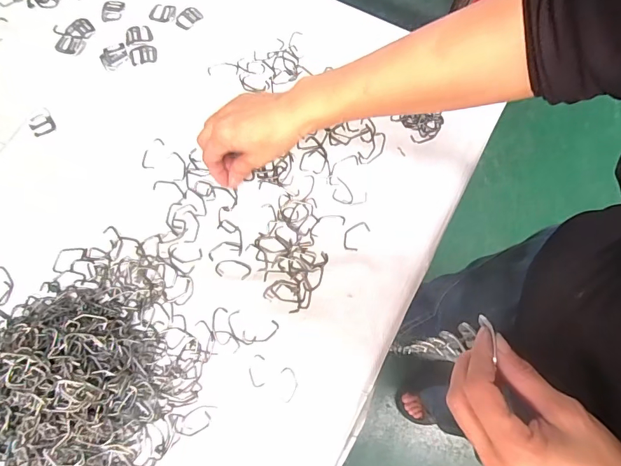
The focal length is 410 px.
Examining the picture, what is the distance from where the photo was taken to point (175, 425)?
396 mm

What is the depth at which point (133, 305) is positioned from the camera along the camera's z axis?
0.424 meters

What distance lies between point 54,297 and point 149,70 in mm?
280

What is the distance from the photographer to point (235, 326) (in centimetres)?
41.9

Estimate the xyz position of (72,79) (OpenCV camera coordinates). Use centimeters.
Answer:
(-28.5, -18.3, 49.6)

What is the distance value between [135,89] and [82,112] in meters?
0.068

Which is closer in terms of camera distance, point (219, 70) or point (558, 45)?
point (558, 45)

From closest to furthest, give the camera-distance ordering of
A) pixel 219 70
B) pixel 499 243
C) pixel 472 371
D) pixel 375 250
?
pixel 472 371, pixel 375 250, pixel 219 70, pixel 499 243

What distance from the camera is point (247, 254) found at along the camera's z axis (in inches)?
17.30

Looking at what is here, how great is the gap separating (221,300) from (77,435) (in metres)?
0.173

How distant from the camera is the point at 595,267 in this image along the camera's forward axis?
337mm

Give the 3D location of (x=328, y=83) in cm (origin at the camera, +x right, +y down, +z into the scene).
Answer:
(1.6, -13.0, 35.9)

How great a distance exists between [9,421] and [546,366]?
469mm

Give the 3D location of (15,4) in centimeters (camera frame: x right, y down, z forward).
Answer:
(-37.7, -29.2, 53.0)

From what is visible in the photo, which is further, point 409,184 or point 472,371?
point 409,184

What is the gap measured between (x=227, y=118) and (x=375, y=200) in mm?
179

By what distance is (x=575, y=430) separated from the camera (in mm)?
235

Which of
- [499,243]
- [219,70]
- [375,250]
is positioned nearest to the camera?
[375,250]

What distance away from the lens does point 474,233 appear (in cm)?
121.8

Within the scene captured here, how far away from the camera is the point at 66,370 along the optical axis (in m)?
0.364

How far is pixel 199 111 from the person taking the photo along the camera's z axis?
482mm

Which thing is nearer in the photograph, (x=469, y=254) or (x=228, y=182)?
(x=228, y=182)

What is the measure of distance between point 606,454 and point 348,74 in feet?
1.028
